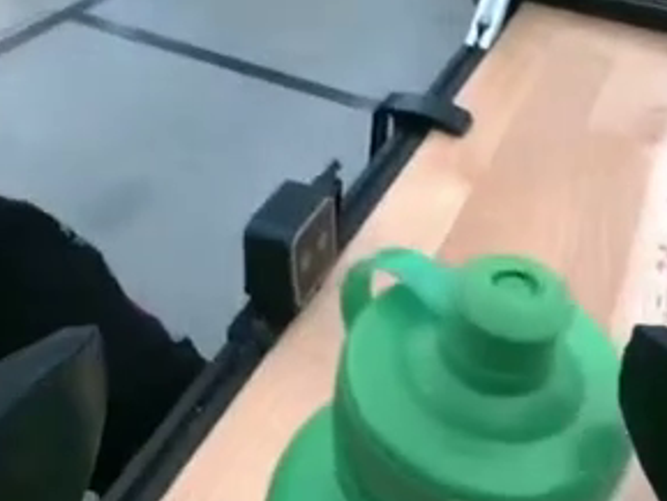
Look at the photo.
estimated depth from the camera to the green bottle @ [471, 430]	4.2 in
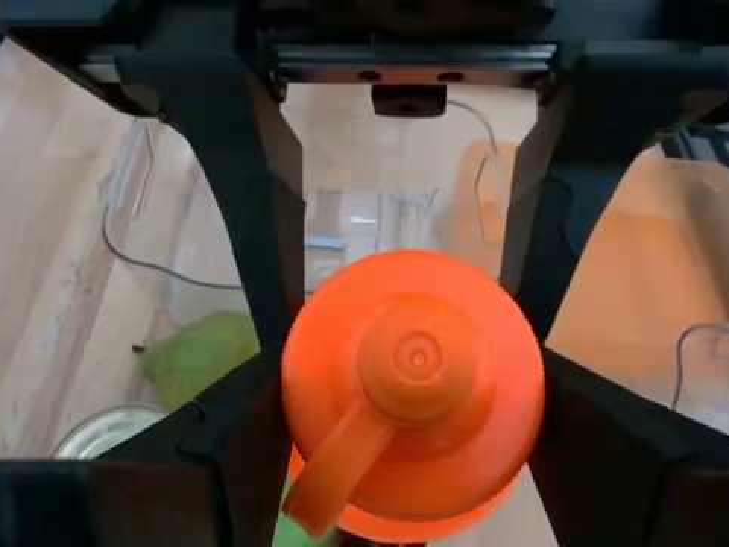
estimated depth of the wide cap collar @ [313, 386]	3.3 in
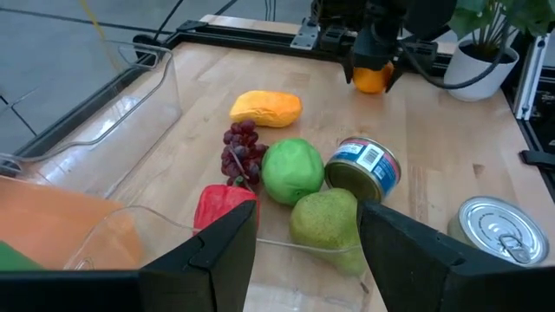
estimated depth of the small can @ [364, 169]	11.9 in
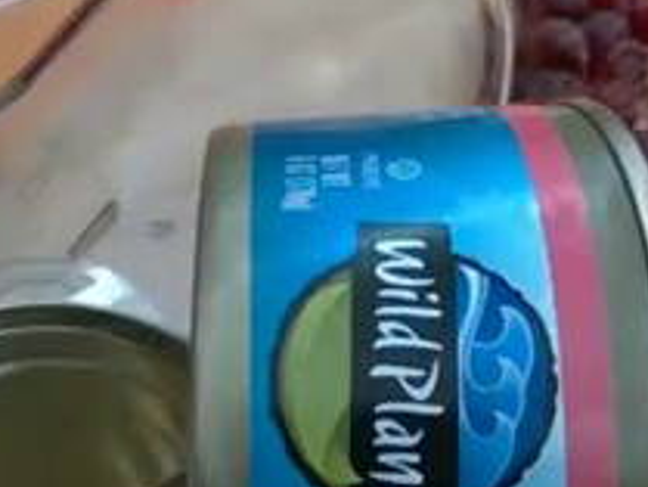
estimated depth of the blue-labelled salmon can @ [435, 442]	3.2 in
